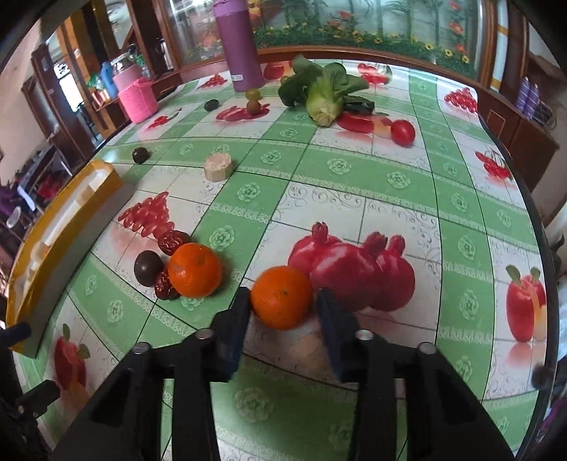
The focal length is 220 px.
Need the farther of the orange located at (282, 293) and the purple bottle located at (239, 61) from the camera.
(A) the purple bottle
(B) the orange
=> A
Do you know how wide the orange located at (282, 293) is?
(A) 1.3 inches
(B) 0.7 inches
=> A
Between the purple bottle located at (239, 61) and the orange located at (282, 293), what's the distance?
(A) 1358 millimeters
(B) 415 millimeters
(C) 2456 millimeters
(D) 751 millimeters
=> B
